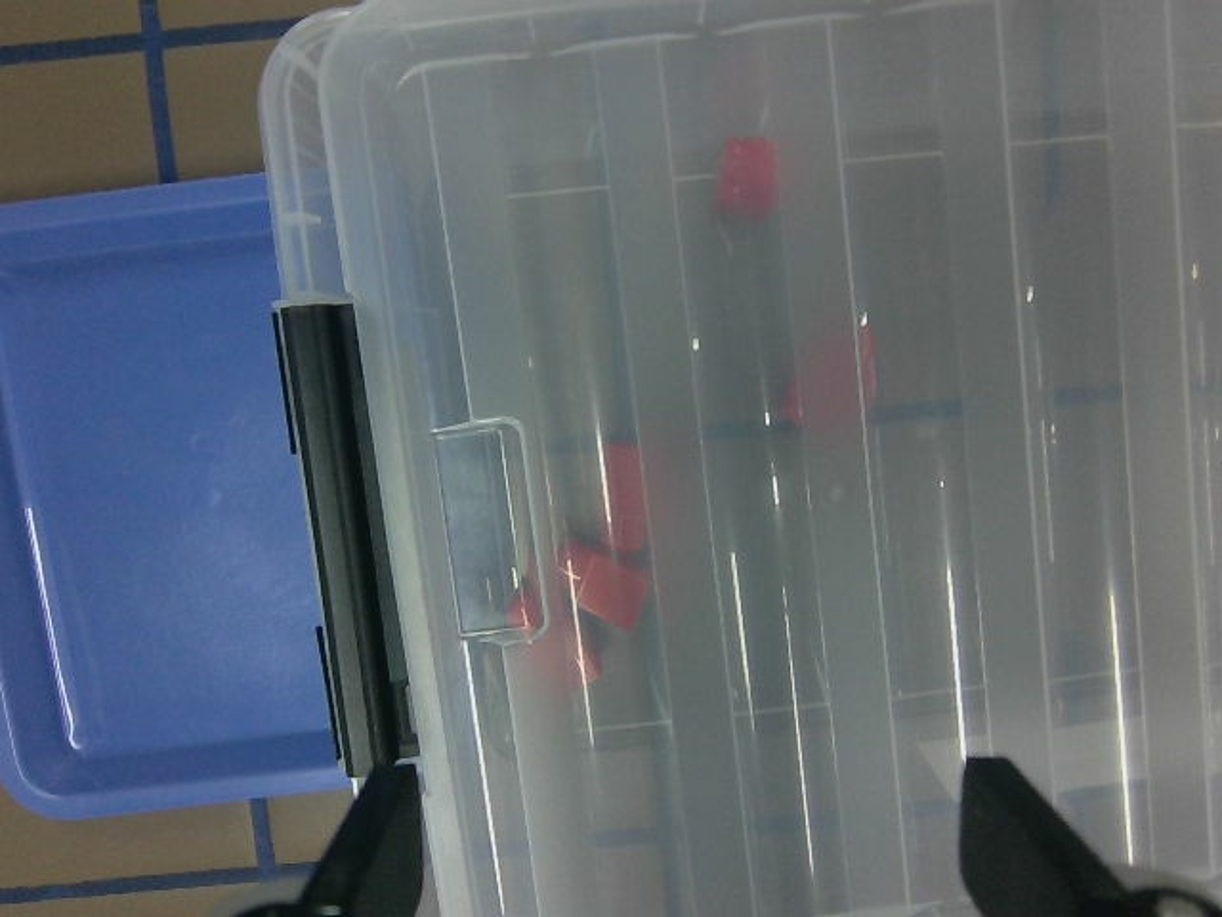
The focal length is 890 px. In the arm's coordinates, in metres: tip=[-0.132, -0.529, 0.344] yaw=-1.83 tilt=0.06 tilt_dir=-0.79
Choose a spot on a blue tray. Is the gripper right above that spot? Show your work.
Blue tray: pixel (163, 677)
Where the gripper would land: (626, 526)
Gap right in the picture: about -0.264 m
Gap up in the picture: about -0.079 m
Picture right, in the arm's axes = (cos(yaw), sin(yaw)) = (cos(-1.83), sin(-1.83)) = (-0.256, -0.967)
Picture up, in the arm's axes = (-sin(yaw), cos(yaw)) = (0.967, -0.256)
Move = gap right * picture right + gap up * picture up = -0.264 * (-0.256, -0.967) + (-0.079) * (0.967, -0.256) = (-0.009, 0.276) m
New position = tip + move = (-0.132, -0.529) + (-0.009, 0.276) = (-0.141, -0.253) m
Distance to move = sqrt((-0.009)^2 + 0.276^2) = 0.276 m
Lined up (within 0.02 m)? 0.276 >= 0.02, so no
